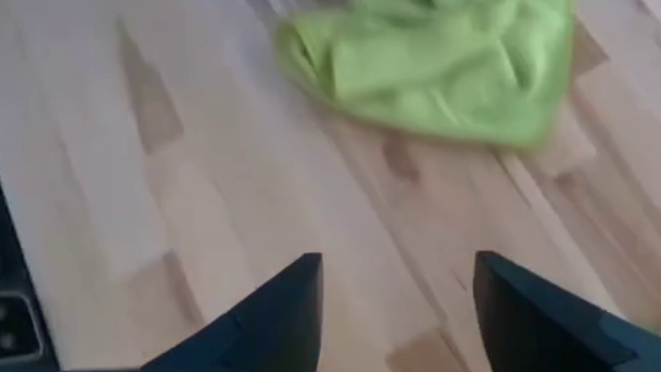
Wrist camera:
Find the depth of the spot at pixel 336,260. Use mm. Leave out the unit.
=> 290
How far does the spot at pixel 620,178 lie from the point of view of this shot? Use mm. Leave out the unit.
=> 278
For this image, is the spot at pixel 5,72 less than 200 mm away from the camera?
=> No.
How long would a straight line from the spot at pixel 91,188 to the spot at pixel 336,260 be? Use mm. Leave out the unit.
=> 176
